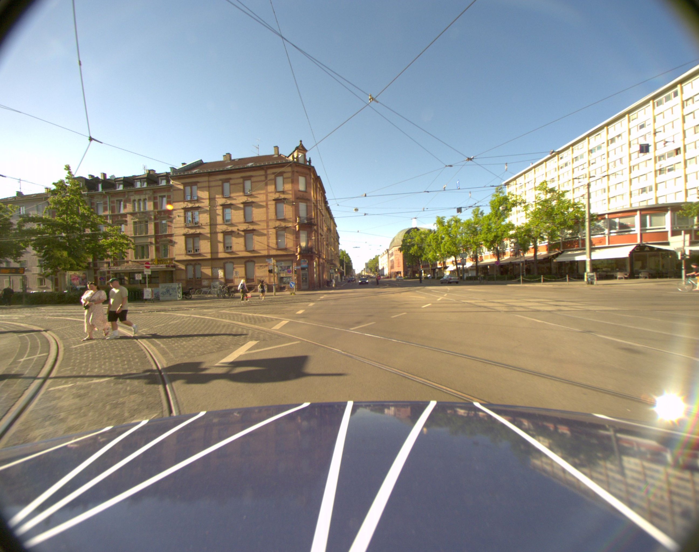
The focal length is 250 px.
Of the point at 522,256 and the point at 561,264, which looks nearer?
the point at 522,256

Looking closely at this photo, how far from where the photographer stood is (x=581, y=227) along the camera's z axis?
30.6 metres

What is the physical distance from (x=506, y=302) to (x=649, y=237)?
33.4 m

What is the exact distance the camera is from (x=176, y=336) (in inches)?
287

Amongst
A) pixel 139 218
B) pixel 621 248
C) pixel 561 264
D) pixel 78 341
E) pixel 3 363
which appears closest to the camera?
pixel 3 363

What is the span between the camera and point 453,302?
8372mm

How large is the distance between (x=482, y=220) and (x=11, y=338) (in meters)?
55.0

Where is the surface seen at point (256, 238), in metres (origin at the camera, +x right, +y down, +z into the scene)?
(-12.59, -5.30, 32.66)

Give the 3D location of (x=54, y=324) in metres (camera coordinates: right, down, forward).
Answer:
(-12.44, 1.91, 10.30)

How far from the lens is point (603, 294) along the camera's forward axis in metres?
10.3

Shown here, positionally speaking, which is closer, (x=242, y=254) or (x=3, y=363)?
(x=3, y=363)

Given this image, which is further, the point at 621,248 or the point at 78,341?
the point at 621,248

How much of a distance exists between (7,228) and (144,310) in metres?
27.5

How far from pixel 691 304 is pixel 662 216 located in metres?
31.0

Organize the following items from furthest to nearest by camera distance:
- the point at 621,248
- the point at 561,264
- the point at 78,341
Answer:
the point at 561,264 → the point at 621,248 → the point at 78,341

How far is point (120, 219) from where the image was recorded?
36.0 metres

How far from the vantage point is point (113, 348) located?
6196mm

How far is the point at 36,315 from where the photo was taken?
13602 mm

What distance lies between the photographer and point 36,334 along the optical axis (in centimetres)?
827

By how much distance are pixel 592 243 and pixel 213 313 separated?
41.6m

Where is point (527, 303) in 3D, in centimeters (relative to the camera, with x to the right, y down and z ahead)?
(577, 80, 800)

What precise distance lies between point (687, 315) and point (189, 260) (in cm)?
4172

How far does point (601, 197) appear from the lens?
62633 millimetres
